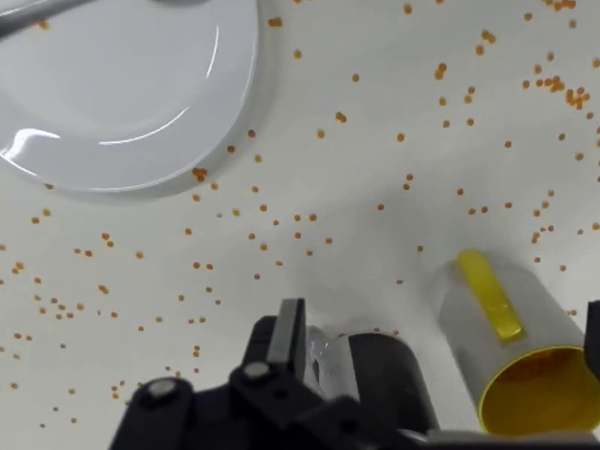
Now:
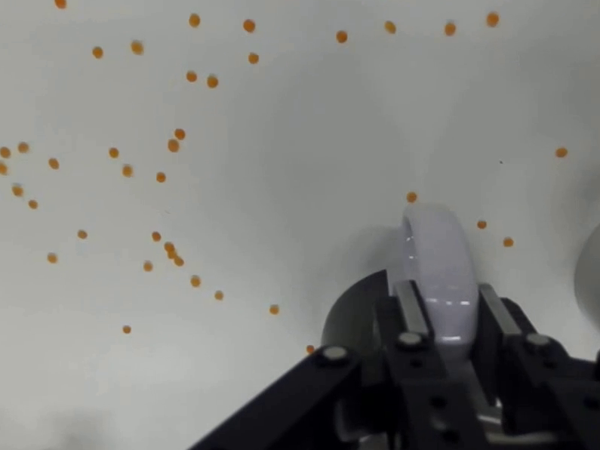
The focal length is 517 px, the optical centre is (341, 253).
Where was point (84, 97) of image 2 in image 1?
[143, 349]
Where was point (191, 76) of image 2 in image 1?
[191, 321]
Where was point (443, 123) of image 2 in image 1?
[329, 292]
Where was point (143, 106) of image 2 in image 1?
[173, 343]
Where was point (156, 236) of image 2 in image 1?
hidden
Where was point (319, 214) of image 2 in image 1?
hidden
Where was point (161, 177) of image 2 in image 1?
[196, 370]
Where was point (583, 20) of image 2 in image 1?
[375, 223]
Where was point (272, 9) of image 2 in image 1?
[217, 278]
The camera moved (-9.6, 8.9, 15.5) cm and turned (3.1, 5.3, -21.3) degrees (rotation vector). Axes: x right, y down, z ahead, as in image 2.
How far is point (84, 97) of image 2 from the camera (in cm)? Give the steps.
Match in image 1: (143, 349)
Lens distortion: small
Without the rotation = (143, 349) rotated by (-3.1, -5.3, 21.3) degrees = (57, 290)
Disparity in y = 290 - 97 = 193 px
Pixels from centre = 290 - 253 = 37 px
Depth = (focal length * move down - pixels from centre * move ahead) / disparity = (517 * 8.9 - 37 * 15.5) / 193 = (4601.3 - 573.5) / 193 = 4027.8 / 193 = 20.9 cm
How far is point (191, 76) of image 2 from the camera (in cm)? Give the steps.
Match in image 1: (191, 321)
Lens distortion: small
Without the rotation = (191, 321) rotated by (-3.1, -5.3, 21.3) degrees = (117, 281)
Disparity in y = 281 - 76 = 205 px
Pixels from centre = 281 - 253 = 28 px
Depth = (focal length * move down - pixels from centre * move ahead) / disparity = (517 * 8.9 - 28 * 15.5) / 205 = (4601.3 - 434) / 205 = 4167.3 / 205 = 20.3 cm
